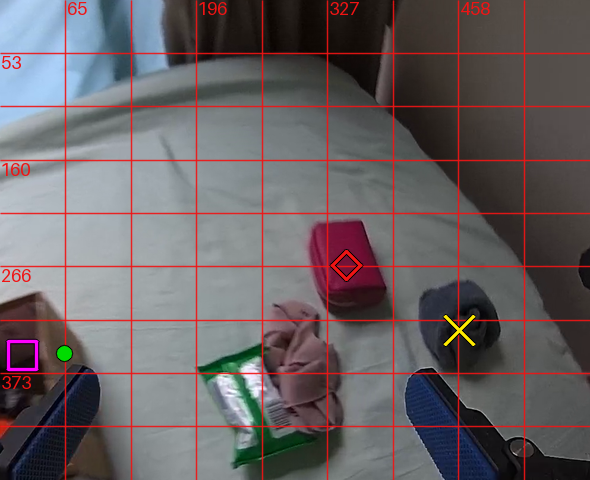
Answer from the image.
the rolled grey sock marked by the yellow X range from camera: 30 cm
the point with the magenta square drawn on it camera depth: 28 cm
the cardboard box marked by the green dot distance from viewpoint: 25 cm
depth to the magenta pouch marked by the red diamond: 37 cm
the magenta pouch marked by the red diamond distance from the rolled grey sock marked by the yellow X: 13 cm
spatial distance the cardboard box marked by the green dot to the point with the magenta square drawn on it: 9 cm
